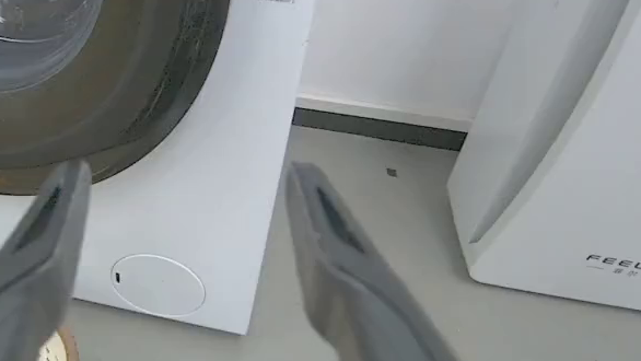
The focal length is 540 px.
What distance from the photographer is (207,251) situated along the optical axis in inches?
22.65

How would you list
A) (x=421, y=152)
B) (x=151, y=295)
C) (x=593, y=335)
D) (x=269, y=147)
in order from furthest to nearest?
(x=421, y=152) > (x=593, y=335) > (x=151, y=295) > (x=269, y=147)

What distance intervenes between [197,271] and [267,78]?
10.28 inches

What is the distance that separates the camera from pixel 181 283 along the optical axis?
611mm

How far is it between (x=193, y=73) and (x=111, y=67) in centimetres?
7.5

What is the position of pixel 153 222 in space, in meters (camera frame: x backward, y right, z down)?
(-0.549, -0.173, 0.045)

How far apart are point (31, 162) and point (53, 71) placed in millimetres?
90

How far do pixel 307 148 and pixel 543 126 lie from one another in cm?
43.2

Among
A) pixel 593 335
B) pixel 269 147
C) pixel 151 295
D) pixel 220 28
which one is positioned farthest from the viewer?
pixel 593 335

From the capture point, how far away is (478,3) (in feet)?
3.082

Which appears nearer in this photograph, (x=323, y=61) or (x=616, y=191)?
(x=616, y=191)

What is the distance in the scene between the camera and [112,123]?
1.407 ft

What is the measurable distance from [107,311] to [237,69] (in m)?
0.416

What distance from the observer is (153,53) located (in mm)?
388

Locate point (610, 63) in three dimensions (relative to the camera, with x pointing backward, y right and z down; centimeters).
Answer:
(-61.6, 28.2, -11.8)

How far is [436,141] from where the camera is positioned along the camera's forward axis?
1.106 metres

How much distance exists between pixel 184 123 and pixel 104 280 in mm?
267

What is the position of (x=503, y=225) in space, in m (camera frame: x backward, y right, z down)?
(-0.782, 0.227, 0.056)

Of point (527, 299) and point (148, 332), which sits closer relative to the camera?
point (148, 332)

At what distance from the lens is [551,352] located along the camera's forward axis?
80.3 cm

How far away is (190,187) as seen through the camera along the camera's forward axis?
20.37 inches

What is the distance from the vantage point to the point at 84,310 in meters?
0.666

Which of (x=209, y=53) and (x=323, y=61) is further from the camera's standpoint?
(x=323, y=61)
